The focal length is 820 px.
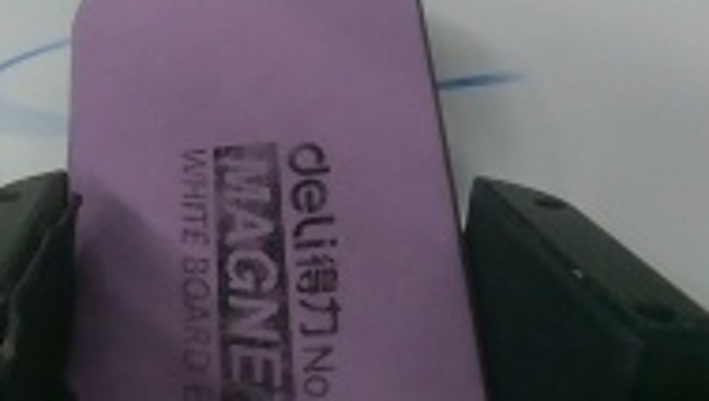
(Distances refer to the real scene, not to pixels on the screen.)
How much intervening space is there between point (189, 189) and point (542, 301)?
0.038m

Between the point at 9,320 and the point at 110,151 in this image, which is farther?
the point at 110,151

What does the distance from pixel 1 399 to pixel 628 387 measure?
2.03 inches

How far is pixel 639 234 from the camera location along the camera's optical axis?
131 mm

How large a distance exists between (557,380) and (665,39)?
0.083m

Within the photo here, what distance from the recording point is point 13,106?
0.473 feet

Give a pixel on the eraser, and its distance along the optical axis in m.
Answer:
[275,237], 0.088 m

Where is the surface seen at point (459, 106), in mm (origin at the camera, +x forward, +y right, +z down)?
(141, 16, -15)

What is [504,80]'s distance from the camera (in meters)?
0.142

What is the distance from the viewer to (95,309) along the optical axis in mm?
85

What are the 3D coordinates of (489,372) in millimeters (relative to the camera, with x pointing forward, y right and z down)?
(90, 14, 18)

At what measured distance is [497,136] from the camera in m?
0.138

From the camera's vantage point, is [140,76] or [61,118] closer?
[140,76]

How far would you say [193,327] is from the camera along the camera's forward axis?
0.277ft

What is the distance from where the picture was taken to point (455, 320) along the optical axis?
0.085 metres

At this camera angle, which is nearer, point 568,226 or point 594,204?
point 568,226

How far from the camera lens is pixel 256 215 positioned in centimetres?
8.9
